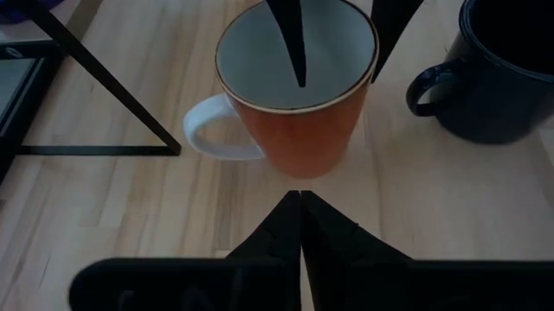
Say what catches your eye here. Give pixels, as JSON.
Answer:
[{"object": "orange mug", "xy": [298, 103]}]

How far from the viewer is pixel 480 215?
0.704ft

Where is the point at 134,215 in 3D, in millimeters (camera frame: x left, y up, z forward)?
(134, -53, 258)

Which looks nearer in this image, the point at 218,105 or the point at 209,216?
the point at 218,105

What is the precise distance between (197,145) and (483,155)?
0.232m

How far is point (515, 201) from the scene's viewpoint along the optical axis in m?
0.215

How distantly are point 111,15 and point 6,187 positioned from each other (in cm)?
26.2

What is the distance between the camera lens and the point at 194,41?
34.9 centimetres

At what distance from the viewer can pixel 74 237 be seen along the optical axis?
0.846ft

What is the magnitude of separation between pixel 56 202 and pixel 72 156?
0.051 metres

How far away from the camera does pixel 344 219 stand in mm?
79

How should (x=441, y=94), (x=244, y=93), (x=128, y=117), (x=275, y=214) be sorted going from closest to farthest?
(x=275, y=214)
(x=244, y=93)
(x=441, y=94)
(x=128, y=117)

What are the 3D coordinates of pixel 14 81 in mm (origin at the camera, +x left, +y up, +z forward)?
(320, 93, 336)

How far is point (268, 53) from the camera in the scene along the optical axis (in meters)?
0.171

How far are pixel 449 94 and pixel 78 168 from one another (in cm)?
35.8

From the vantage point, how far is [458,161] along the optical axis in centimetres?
23.5

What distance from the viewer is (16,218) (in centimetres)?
27.6

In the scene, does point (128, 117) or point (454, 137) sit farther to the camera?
point (128, 117)
